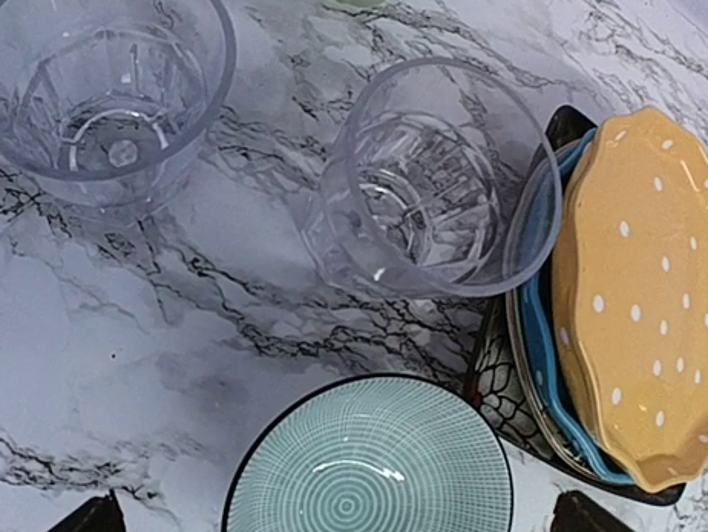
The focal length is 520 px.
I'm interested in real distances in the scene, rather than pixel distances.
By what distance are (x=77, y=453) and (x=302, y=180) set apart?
160 millimetres

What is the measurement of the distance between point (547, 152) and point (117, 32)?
17.2 centimetres

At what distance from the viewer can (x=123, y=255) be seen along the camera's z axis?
207 millimetres

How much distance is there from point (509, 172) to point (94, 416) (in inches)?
7.86

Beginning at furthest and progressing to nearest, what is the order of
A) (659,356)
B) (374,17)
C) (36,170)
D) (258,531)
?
(374,17) → (659,356) → (258,531) → (36,170)

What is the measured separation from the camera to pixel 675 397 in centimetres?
23.7

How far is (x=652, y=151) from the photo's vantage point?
0.250 meters

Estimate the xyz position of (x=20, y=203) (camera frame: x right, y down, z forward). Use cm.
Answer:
(-14.6, -2.8, 19.4)

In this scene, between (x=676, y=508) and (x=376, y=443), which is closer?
(x=376, y=443)

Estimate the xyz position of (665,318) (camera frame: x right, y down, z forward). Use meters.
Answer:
(0.164, 0.027, 0.237)

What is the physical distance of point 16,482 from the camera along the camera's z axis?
17.3 centimetres

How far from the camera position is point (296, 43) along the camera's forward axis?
25.3 cm

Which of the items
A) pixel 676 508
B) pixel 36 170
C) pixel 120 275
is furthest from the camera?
pixel 676 508

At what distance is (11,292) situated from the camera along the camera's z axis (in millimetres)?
187

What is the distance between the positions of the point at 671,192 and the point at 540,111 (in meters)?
0.097

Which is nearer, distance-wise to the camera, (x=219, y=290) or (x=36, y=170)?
(x=36, y=170)

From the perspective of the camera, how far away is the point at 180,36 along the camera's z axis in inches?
6.64

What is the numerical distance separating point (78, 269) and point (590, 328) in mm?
222

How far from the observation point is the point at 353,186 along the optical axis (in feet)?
0.495

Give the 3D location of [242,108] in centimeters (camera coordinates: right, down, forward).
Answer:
(-5.3, -7.6, 23.7)

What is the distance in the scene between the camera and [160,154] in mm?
134

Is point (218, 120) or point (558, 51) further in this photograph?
point (558, 51)

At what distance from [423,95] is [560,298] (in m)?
0.096
